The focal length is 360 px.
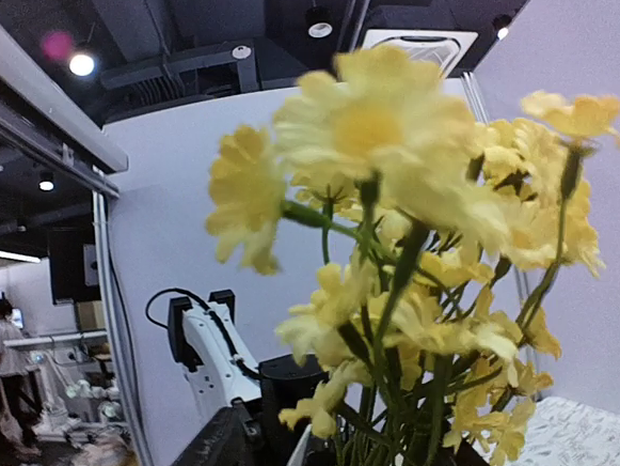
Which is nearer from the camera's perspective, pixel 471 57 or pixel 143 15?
pixel 143 15

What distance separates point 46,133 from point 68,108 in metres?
0.06

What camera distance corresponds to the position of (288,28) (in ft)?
9.09

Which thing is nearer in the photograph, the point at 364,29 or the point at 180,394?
the point at 180,394

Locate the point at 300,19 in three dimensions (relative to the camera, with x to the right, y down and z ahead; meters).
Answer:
(-0.090, -1.769, 2.681)

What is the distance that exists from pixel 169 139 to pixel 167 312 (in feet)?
1.39

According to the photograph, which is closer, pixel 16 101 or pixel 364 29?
pixel 16 101

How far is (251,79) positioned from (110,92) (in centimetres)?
136.1

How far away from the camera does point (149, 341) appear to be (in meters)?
0.77

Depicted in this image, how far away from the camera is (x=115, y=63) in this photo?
2585mm

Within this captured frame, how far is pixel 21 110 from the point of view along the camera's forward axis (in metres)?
0.41

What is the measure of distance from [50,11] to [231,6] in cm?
142.0

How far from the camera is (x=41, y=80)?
414 millimetres

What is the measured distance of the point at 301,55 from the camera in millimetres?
3107

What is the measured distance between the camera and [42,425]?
38.11 inches

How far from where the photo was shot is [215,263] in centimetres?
81.4

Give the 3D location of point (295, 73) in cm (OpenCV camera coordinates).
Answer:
(-14.7, -149.9, 320.9)
